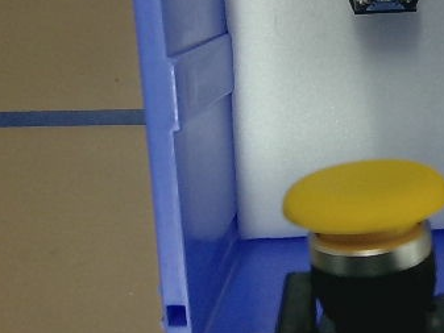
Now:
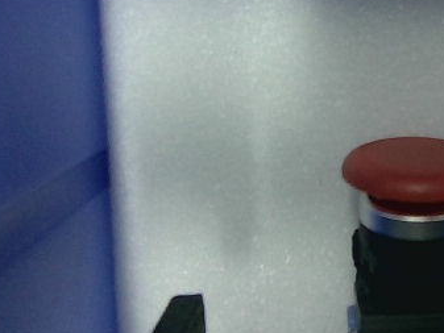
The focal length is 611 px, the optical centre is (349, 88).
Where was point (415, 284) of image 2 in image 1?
out of view
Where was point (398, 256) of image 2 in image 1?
out of view
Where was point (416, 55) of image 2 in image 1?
out of view
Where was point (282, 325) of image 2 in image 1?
out of view
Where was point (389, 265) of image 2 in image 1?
out of view
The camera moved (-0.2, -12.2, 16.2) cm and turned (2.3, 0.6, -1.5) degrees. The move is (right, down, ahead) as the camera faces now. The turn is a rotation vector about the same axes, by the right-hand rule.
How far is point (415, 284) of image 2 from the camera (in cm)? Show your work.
Match in image 1: out of view, so can't triangulate
Depth by eye ≈ 15.6 cm
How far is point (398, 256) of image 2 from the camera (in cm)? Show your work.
Match in image 1: out of view, so can't triangulate
Depth by eye ≈ 15.2 cm
